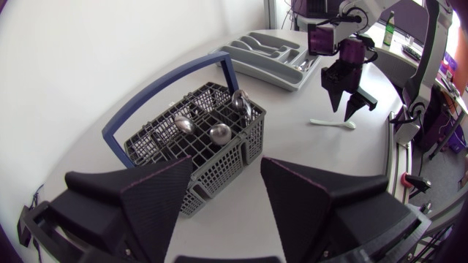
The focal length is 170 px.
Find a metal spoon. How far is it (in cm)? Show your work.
Location: (184, 123)
Edge pixels: (174, 119), (194, 129)
Size in pixels = √((194 - 174)² + (129 - 119)²) = 22 px
True size ≈ 3.3 cm
Depth = focal length · true size / size in pixels = 170 · 3.3 / 22 = 25.5 cm
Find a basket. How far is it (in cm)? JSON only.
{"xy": [159, 143], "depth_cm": 24.7}
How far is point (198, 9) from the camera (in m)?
0.719
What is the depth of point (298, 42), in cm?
70.2
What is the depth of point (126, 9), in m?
0.458
